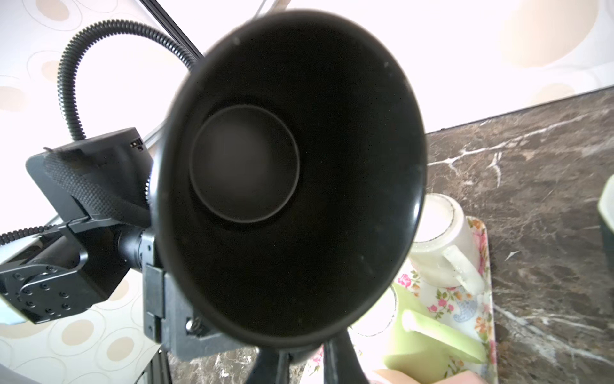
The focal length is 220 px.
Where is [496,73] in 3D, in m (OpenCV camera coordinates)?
(0.345, -0.197, 0.388)

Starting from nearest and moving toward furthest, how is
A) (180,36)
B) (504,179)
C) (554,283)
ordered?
1. (554,283)
2. (504,179)
3. (180,36)

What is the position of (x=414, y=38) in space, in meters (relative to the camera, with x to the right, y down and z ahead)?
(0.211, -0.276, 0.416)

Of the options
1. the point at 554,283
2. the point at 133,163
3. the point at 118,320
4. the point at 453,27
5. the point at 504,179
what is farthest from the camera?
the point at 118,320

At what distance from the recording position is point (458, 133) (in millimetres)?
430

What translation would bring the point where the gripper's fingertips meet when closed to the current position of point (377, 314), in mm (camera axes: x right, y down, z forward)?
(66, 56, 103)

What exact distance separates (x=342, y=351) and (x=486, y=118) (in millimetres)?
511

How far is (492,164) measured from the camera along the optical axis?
0.34 meters

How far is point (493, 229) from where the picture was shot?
0.28 meters

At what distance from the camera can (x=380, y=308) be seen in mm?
200

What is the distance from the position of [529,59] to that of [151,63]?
94.3 cm

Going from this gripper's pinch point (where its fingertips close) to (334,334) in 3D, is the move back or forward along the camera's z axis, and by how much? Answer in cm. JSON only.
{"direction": "back", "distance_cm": 3.4}

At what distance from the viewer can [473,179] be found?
344 mm

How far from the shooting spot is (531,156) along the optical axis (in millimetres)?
309

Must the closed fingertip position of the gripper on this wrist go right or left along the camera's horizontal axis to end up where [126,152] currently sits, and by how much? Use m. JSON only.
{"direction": "left", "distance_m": 0.135}

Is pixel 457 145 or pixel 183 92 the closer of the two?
pixel 183 92

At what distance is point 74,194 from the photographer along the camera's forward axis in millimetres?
136

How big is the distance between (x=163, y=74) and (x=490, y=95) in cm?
89.3

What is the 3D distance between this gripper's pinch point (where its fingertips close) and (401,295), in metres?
0.14

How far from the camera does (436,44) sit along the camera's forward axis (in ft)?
1.32

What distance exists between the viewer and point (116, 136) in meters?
0.16

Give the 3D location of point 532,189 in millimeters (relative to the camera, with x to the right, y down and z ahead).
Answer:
(298, -1, 281)

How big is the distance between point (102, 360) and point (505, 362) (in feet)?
2.86

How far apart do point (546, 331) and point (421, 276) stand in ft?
0.35

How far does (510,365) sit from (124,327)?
2.760 ft

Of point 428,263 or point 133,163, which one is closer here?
point 133,163

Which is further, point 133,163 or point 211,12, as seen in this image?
point 211,12
